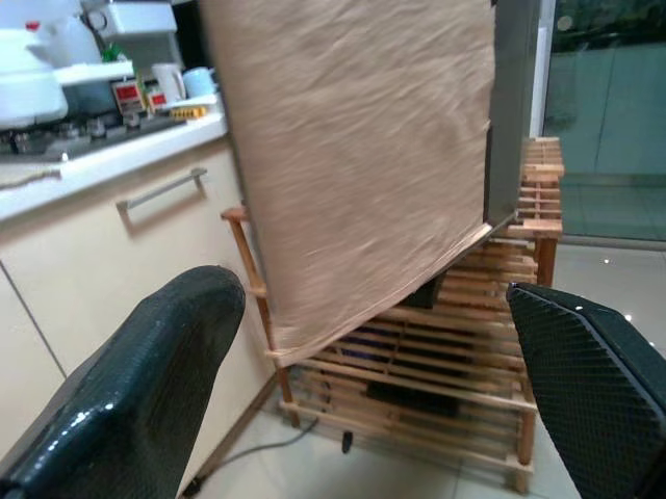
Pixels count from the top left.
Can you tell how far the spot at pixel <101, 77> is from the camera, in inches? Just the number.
34.9
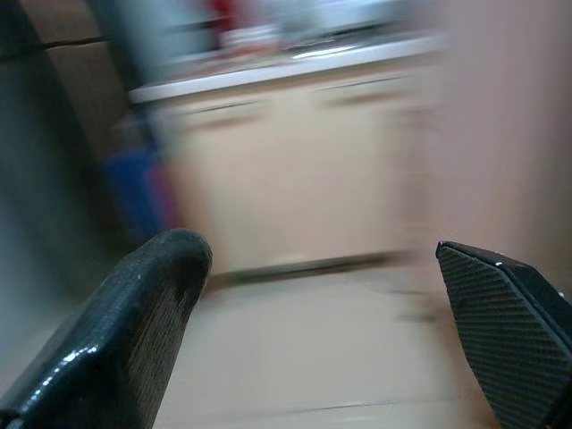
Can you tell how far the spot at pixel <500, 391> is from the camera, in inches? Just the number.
3.0
